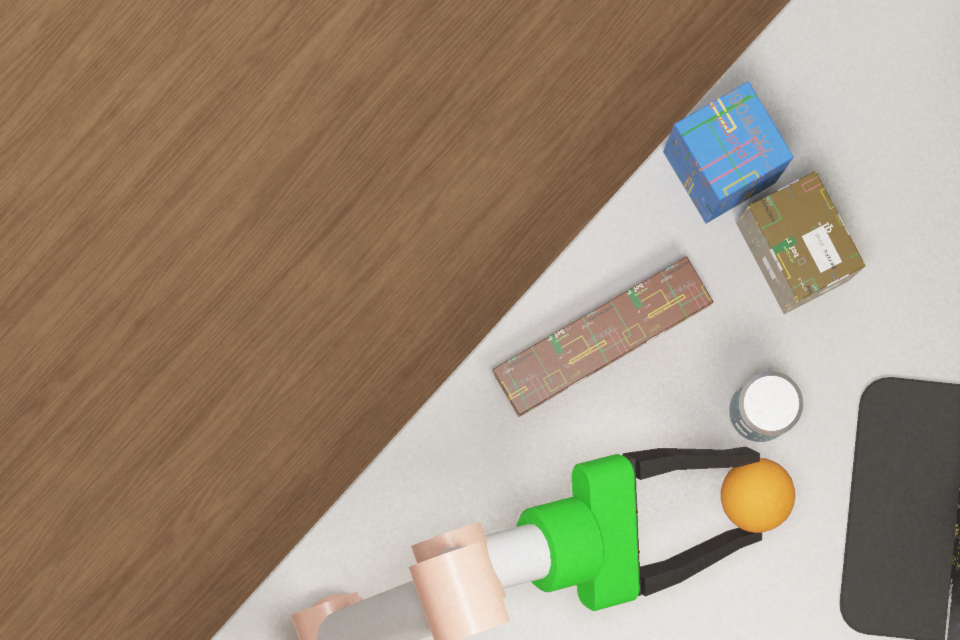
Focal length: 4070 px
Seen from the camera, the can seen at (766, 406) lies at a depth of 334 cm.
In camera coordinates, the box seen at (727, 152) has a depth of 329 cm.
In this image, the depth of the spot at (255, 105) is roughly 422 cm.
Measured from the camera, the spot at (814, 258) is 333 cm away.
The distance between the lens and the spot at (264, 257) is 421 cm.
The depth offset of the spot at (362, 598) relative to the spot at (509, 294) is -77 cm.
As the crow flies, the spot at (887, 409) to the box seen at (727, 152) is 31 cm.
